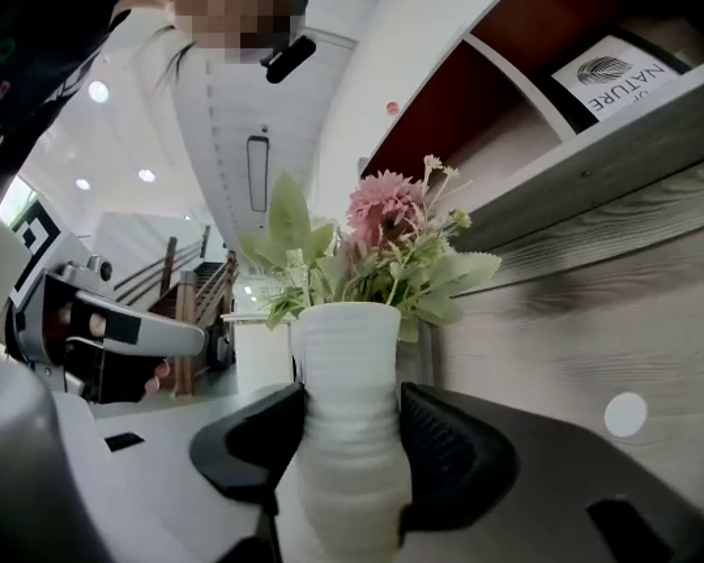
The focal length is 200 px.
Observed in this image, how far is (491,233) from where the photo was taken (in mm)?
197

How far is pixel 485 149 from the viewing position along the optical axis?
0.902 feet

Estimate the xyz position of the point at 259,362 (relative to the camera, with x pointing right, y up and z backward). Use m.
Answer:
(-0.571, -0.499, -1.095)

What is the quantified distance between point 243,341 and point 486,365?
1.156 meters

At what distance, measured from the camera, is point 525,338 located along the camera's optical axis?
0.204m

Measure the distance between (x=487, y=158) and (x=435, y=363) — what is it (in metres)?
0.391

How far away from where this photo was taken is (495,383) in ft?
0.766

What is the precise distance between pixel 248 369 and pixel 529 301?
51.59 inches

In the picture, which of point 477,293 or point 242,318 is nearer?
point 477,293

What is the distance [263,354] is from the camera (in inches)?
43.71

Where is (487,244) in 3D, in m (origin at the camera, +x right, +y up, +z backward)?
(0.182, 0.049, -0.233)

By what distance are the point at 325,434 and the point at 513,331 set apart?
273mm

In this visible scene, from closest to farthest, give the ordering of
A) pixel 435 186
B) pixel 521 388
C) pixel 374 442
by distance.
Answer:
pixel 374 442, pixel 521 388, pixel 435 186

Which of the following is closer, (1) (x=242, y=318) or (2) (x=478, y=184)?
(2) (x=478, y=184)

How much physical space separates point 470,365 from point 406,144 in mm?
408

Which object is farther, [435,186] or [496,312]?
[435,186]

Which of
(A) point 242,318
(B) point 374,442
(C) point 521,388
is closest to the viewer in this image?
(B) point 374,442

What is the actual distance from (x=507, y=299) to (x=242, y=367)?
1.279 m

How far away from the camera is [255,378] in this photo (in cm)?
108.2

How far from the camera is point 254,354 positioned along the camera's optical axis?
1070 mm

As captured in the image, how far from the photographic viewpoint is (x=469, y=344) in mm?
287

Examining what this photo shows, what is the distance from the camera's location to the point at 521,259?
0.212m

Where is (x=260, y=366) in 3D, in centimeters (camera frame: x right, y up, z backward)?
(-56.8, -52.8, -110.1)
